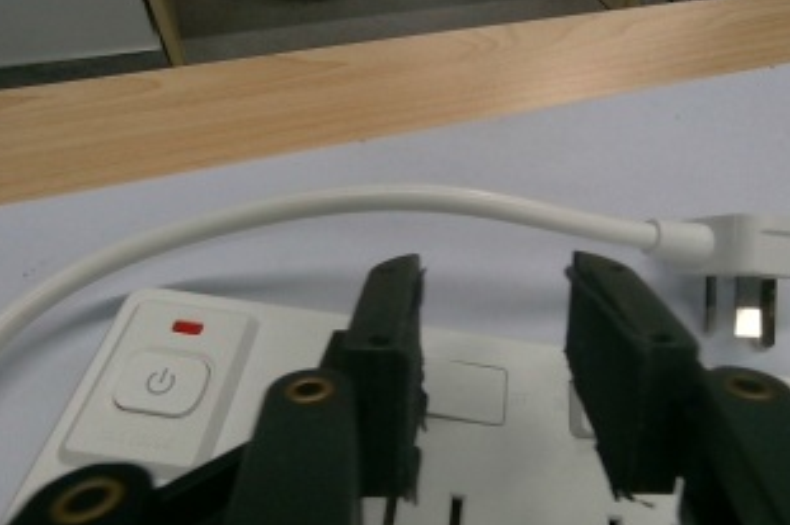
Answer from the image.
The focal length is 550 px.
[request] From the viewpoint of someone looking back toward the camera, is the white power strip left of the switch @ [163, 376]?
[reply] yes
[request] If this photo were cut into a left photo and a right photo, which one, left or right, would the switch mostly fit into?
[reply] left
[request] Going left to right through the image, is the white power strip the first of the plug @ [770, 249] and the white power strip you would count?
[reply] yes
